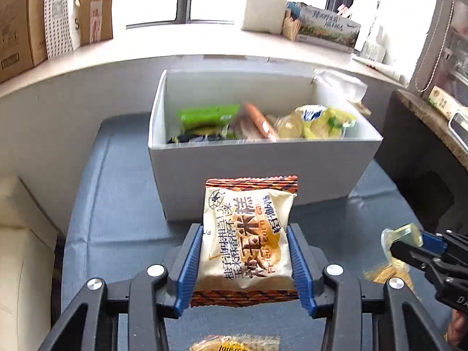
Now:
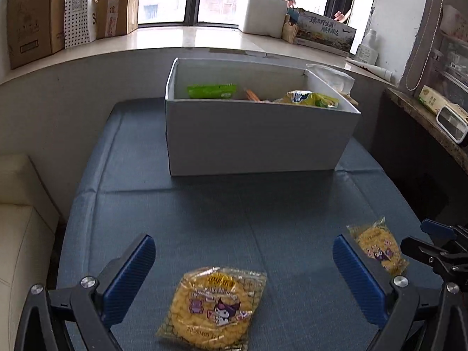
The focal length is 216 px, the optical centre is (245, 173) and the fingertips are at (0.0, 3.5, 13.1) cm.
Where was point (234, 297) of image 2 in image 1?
out of view
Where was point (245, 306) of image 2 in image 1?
out of view
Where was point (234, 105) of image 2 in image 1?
[234, 147]
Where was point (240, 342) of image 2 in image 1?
out of view
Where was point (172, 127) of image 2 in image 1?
[160, 177]
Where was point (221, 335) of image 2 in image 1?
out of view
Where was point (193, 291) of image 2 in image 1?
out of view
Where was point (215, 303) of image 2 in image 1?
out of view
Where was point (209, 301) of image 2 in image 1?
out of view
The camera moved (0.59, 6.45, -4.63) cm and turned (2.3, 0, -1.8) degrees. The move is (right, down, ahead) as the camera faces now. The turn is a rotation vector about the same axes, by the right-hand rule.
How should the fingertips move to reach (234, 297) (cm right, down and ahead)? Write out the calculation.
Same point in image 1: out of view, so can't triangulate
Estimated depth ≈ 17.9 cm
Right of the camera ≈ -1.1 cm
Down from the camera ≈ 11.7 cm
From the fingertips = (right, down, depth) - fingertips = (-1.1, 11.7, 17.9) - (0.0, 3.5, 13.1) = (-1.1, 8.2, 4.8) cm
Between the fingers? no
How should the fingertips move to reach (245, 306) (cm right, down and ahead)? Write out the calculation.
Same point in image 1: out of view, so can't triangulate
Estimated depth ≈ 17.6 cm
Right of the camera ≈ 0.0 cm
Down from the camera ≈ 12.6 cm
From the fingertips = (right, down, depth) - fingertips = (0.0, 12.6, 17.6) - (0.0, 3.5, 13.1) = (0.0, 9.1, 4.5) cm
Between the fingers? no
